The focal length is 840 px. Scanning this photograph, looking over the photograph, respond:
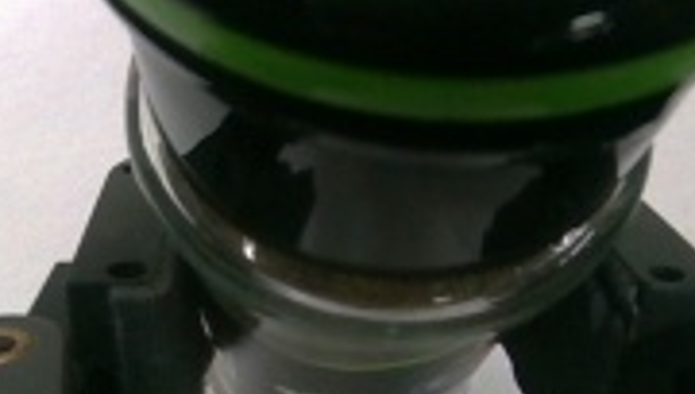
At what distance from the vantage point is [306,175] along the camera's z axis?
0.04 meters

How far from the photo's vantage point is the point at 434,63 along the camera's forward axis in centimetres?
3.2

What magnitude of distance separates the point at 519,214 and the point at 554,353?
0.094ft

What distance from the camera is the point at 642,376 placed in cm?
6.0

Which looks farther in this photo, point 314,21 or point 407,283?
point 407,283

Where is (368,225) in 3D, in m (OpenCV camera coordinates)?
(0.001, 0.002, 0.045)

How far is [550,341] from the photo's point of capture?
72 millimetres

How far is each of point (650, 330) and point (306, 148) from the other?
3.3 centimetres

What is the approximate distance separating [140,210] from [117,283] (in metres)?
0.01

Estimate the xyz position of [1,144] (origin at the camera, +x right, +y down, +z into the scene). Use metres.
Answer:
(-0.063, -0.009, 0.151)

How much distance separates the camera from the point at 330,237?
4.8cm

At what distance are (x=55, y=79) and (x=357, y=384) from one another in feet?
0.38

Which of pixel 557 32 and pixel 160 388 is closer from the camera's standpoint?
pixel 557 32

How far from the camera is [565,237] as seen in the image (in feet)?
0.18

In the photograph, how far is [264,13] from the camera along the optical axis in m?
0.03

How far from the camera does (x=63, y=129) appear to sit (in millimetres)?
153
